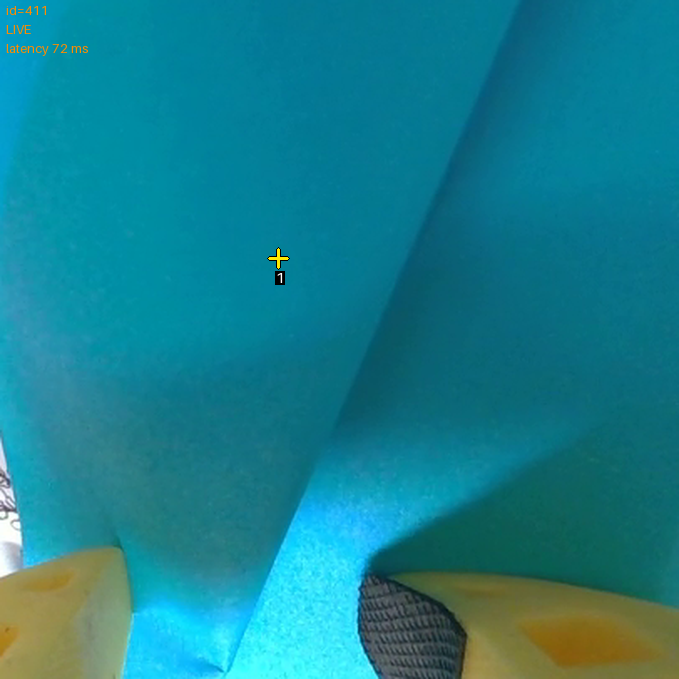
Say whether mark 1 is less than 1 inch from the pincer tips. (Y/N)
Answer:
N
